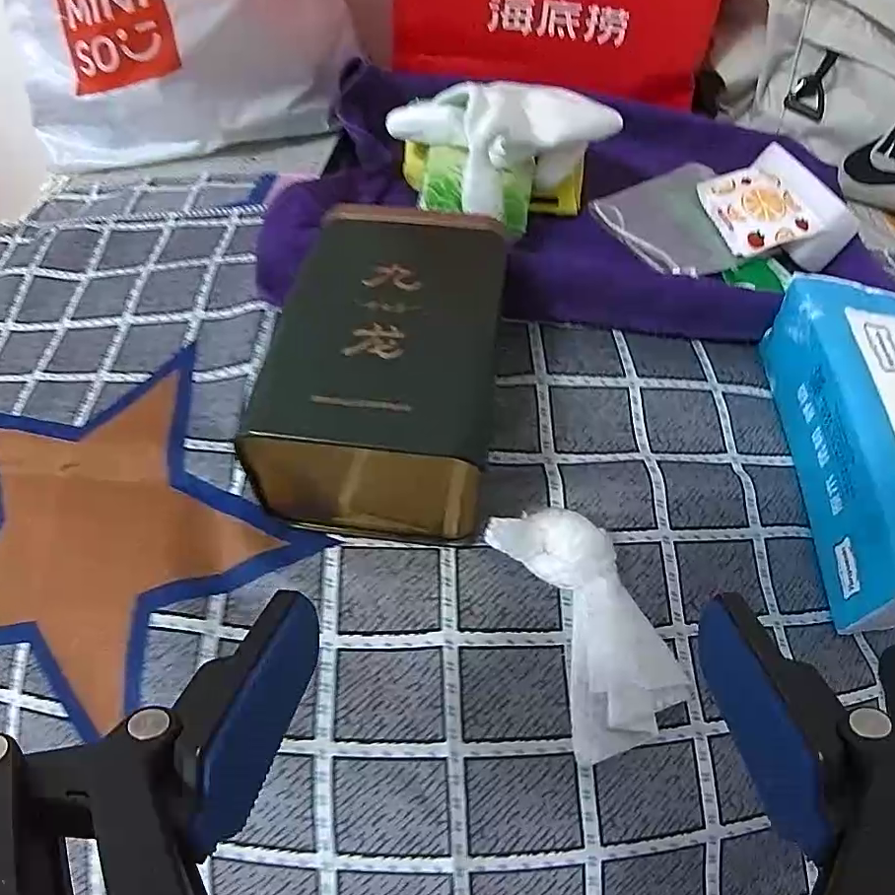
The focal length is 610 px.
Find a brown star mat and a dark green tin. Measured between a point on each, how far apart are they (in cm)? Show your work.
Brown star mat: pixel (94, 516), depth ≈ 20.5 cm
Dark green tin: pixel (379, 369), depth ≈ 18.7 cm
Difference across the image ≈ 14.0 cm
Depth difference = 20.5 - 18.7 = 1.8 cm
Distance = √(difference across the image² + depth difference²) = √(14.0² + 1.8²) = 14.1 cm
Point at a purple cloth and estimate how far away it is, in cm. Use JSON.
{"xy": [617, 270], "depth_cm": 27.2}
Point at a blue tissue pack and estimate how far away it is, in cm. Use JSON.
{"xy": [894, 436], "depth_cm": 20.7}
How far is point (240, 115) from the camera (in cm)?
32.4
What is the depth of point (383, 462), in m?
0.178
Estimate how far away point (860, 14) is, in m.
0.322
